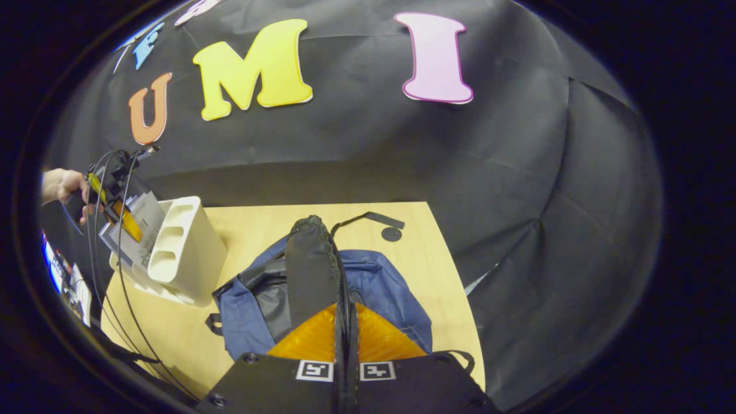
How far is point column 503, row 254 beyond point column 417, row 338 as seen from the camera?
16.3 in.
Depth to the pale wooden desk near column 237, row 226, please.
24.4 in.
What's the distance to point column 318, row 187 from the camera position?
26.0 in.
